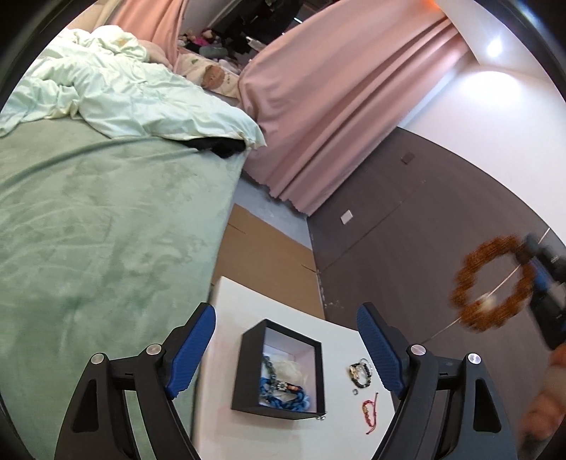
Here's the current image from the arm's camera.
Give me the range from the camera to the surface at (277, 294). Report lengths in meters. 1.078m.
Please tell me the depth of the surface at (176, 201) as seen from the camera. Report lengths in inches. 14.9in.
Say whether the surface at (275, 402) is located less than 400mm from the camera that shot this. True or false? True.
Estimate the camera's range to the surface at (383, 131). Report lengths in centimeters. 138.8cm.
